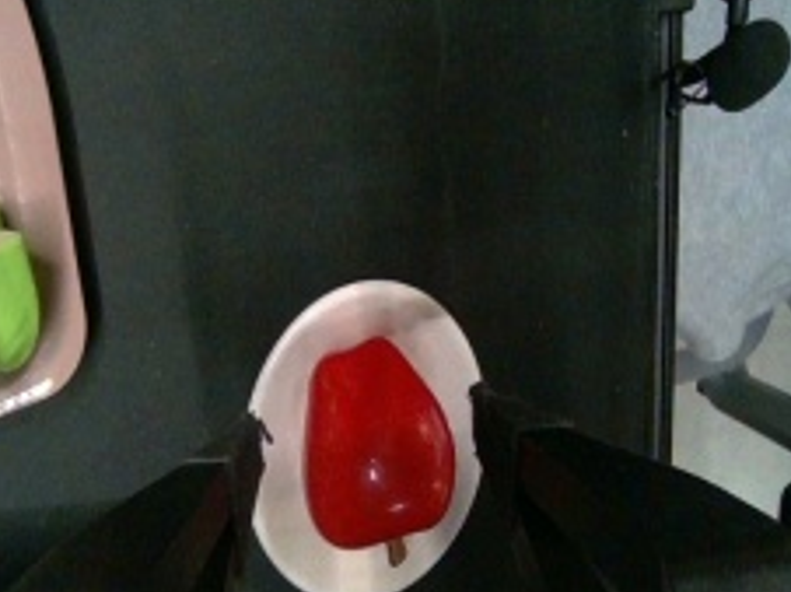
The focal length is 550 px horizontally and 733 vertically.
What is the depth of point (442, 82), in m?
0.204
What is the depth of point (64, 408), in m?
0.183
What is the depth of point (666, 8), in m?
0.230
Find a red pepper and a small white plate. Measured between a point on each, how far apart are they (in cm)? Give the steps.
Red pepper: pixel (376, 439), depth ~ 17.2 cm
Small white plate: pixel (435, 331), depth ~ 21.1 cm
Gap across the image ~ 3.6 cm
Depth gap = 21.1 - 17.2 = 3.9 cm
Distance = sqrt(gap across the image**2 + depth gap**2) = sqrt(3.6**2 + 3.9**2) = 5.3 cm
